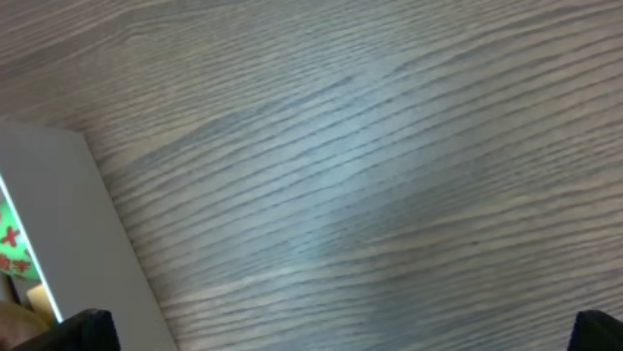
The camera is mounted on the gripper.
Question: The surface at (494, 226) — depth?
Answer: Maybe 13.2 inches.

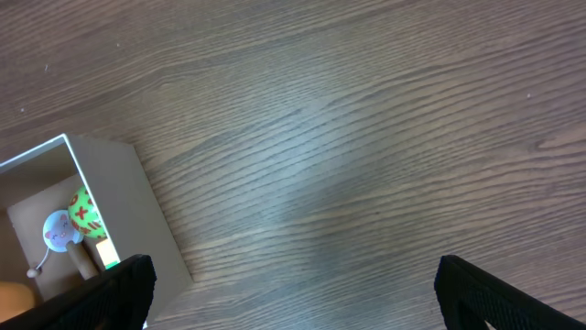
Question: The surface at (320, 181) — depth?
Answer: Maybe 13.7 inches.

